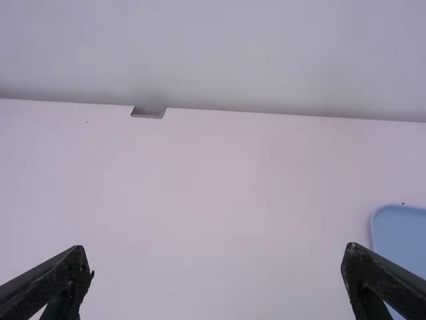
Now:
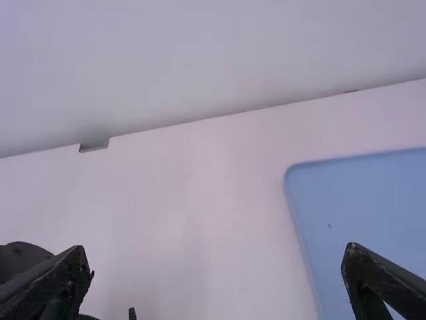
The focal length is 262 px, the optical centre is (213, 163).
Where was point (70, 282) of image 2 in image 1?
on the gripper
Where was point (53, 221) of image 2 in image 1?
[86, 187]
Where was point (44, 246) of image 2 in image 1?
[71, 214]
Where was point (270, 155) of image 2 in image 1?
[355, 181]
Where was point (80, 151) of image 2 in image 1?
[132, 114]
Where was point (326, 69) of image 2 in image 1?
out of view
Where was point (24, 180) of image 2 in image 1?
[69, 132]
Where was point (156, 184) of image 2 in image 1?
[207, 177]
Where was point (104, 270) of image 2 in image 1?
[127, 265]
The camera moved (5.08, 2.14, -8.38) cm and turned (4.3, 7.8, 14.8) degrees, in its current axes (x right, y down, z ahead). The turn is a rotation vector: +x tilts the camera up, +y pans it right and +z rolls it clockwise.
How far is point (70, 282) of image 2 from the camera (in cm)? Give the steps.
Same point in image 1: it moves with the camera, so can't triangulate
Estimated depth: about 8.4 cm
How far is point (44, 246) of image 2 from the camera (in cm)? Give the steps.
Same point in image 1: (71, 214)
Lens distortion: small
Without the rotation = (71, 214) rotated by (-4.3, -7.8, -14.8) degrees = (40, 284)
Disparity in y = 284 - 246 = 38 px
Pixels from centre = 284 - 163 = 121 px
Depth = (focal length * move down - pixels from centre * move ahead) / disparity = (262 * 2.14 - 121 * (-8.38)) / 38 = (560.68 - (-1013.98)) / 38 = 1574.66 / 38 = 41.4 cm
